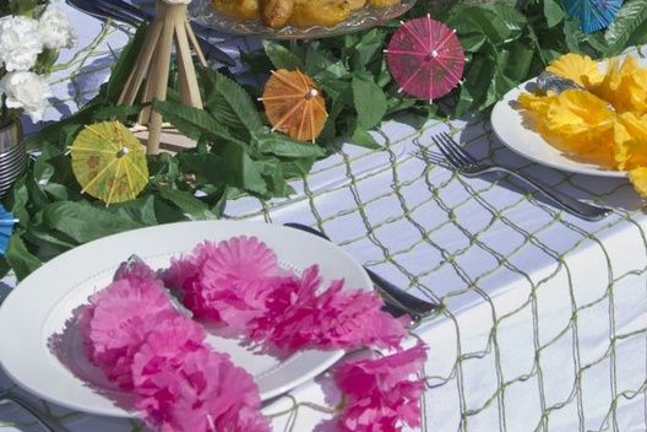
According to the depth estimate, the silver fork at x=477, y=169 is 1.78 m from the camera.
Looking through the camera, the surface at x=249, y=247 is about 1.55 m away.
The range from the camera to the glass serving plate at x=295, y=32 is 1.78 m.
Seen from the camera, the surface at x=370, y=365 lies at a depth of 1.48 m.
